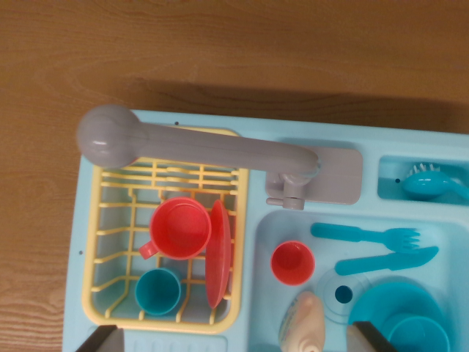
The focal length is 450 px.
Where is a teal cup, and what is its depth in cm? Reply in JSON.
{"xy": [157, 291], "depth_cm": 44.3}
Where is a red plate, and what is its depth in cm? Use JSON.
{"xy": [218, 253], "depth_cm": 40.6}
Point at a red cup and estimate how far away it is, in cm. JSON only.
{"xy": [179, 227], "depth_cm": 45.8}
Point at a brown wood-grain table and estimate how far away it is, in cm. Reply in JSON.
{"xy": [220, 51], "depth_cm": 52.0}
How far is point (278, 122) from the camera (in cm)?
41.6
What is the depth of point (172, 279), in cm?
44.4
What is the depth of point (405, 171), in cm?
44.1
